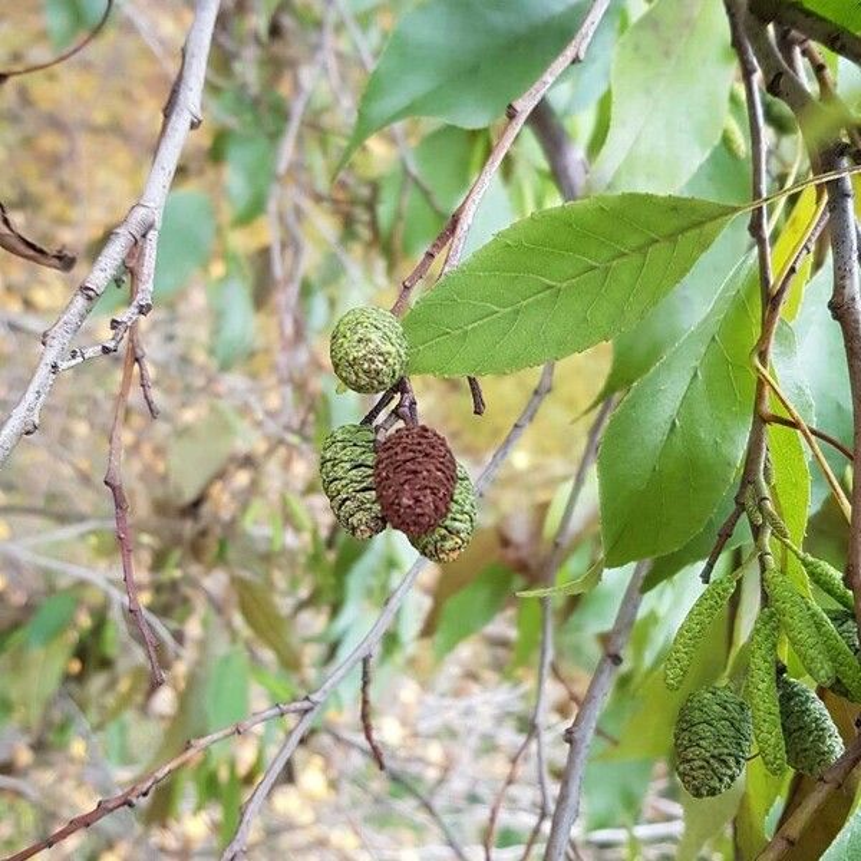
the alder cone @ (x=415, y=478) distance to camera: 11.3 inches
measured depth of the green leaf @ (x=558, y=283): 12.2 inches
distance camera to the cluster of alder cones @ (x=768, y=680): 11.6 inches
